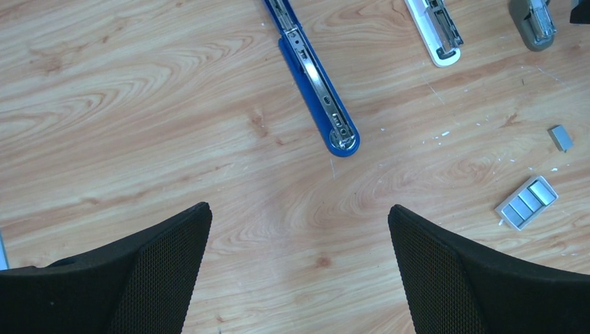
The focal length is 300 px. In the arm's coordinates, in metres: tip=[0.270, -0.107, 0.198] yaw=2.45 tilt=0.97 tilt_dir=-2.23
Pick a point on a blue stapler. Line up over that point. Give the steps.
Blue stapler: at (337, 128)
Going straight down, the gripper lands at: (306, 202)
Offset right in the image ≈ 0.030 m
Offset up in the image ≈ 0.078 m
Image right, in the arm's axes = (cos(yaw), sin(yaw)) = (cos(2.45), sin(2.45)) = (-0.770, 0.638)
Image up, in the arm's axes = (-sin(yaw), cos(yaw)) = (-0.638, -0.770)
Move = offset right × image right + offset up × image up = 0.030 × (-0.770, 0.638) + 0.078 × (-0.638, -0.770) = (-0.073, -0.041) m
Goal = tip + move = (0.270, -0.107) + (-0.073, -0.041) = (0.197, -0.148) m
Length of the move = √((-0.073)² + (-0.041)²) = 0.084 m
Lined up to begin with (within 0.02 m)? 0.084 ≥ 0.02, so no
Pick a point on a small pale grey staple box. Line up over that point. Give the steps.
Small pale grey staple box: at (533, 196)
Going straight down, the gripper lands at: (306, 202)
Offset right in the image ≈ 0.245 m
Offset up in the image ≈ 0.012 m
Image right, in the arm's axes = (cos(yaw), sin(yaw)) = (cos(2.45), sin(2.45)) = (-0.770, 0.638)
Image up, in the arm's axes = (-sin(yaw), cos(yaw)) = (-0.638, -0.770)
Move = offset right × image right + offset up × image up = 0.245 × (-0.770, 0.638) + 0.012 × (-0.638, -0.770) = (-0.196, 0.147) m
Goal = tip + move = (0.270, -0.107) + (-0.196, 0.147) = (0.074, 0.040) m
Length of the move = √((-0.196)² + 0.147²) = 0.245 m
Lined up to begin with (within 0.02 m)? 0.245 ≥ 0.02, so no
